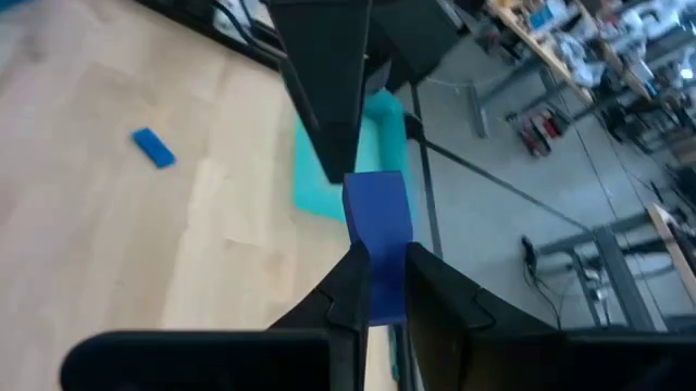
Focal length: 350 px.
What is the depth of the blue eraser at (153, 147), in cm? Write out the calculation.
Physical span ≈ 5.1 cm
Endpoints: (138, 130), (169, 164)
Span in the image = √((169 - 138)² + (164 - 130)²) = 46 px
Depth = focal length × physical span / span in the image = 350 × 5.1 / 46 = 38.8 cm
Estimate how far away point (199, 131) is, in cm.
45.0
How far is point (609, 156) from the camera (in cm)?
457.0
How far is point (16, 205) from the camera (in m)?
0.309
